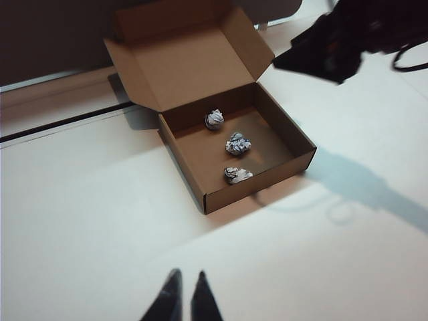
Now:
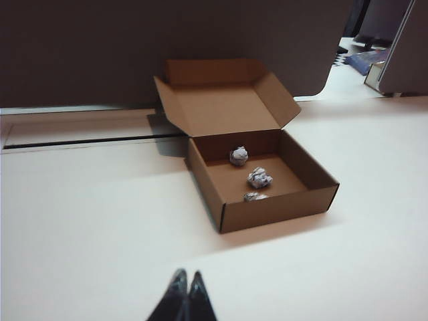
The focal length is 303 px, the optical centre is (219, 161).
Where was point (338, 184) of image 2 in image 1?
[315, 147]
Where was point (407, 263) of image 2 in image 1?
[381, 213]
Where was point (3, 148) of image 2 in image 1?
out of view
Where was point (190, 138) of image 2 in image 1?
[160, 114]
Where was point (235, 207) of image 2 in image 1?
[215, 194]
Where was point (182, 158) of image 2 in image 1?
[156, 130]
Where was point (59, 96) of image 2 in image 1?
[5, 75]
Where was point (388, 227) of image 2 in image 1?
[365, 176]
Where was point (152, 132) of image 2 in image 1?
[117, 101]
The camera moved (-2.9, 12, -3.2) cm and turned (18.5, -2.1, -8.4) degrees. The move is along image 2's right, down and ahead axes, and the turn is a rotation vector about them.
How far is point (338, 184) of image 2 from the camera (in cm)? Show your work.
Match in image 1: (315, 147)
Lens distortion: small
With the camera's turn undone = (315, 147) rotated by (-18.5, 2.1, 8.4) degrees = (326, 263)
Disparity in y = 263 - 184 = 79 px
Pixels from centre = 263 - 161 = 102 px
Depth = (focal length * move down - pixels from centre * move ahead) / disparity = (303 * 12 - 102 * (-3.2)) / 79 = (3636 - (-326.4)) / 79 = 3962.4 / 79 = 50.2 cm
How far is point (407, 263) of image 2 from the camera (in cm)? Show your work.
Match in image 1: (381, 213)
Lens distortion: small
With the camera's turn undone = (381, 213) rotated by (-18.5, 2.1, 8.4) degrees = (400, 355)
Disparity in y = 355 - 263 = 92 px
Pixels from centre = 355 - 161 = 194 px
Depth = (focal length * move down - pixels from centre * move ahead) / disparity = (303 * 12 - 194 * (-3.2)) / 92 = (3636 - (-620.8)) / 92 = 4256.8 / 92 = 46.3 cm
